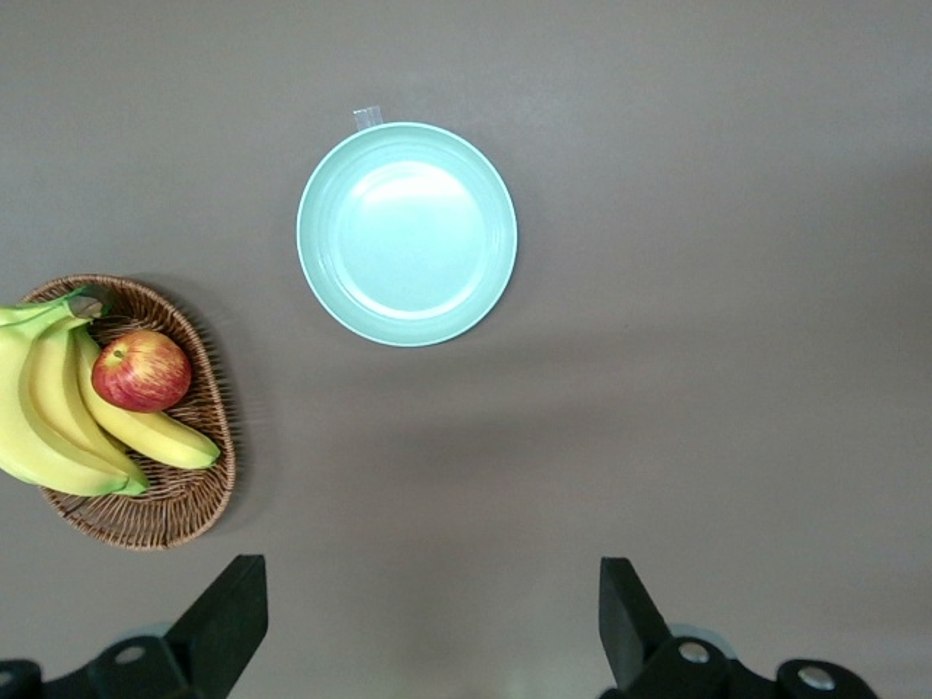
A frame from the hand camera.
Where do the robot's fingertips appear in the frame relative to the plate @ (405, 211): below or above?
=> below
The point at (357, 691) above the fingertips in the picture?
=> no
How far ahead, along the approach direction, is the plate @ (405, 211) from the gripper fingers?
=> about 36.7 cm
